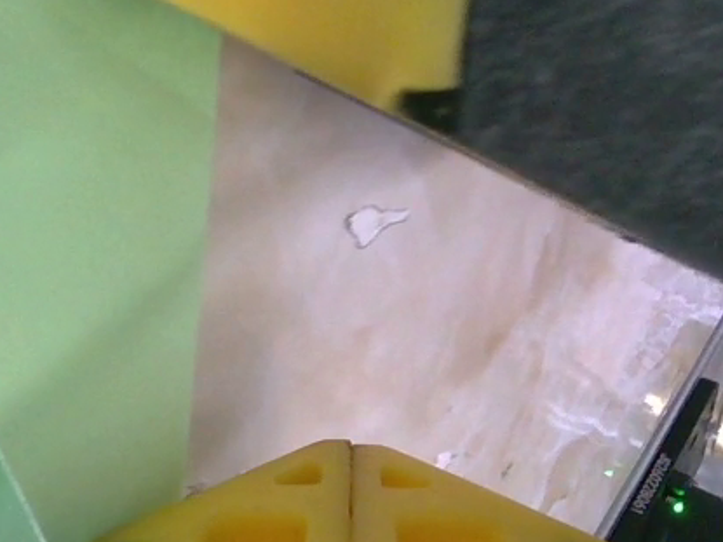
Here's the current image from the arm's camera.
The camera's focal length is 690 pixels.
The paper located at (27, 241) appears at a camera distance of 58 millimeters.
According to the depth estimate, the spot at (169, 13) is 61 millimeters from the camera.
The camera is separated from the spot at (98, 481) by 69 millimeters.
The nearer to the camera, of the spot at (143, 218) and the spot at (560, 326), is the spot at (143, 218).
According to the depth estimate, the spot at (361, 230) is 111 millimeters from the camera.
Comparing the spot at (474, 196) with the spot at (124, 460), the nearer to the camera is the spot at (124, 460).
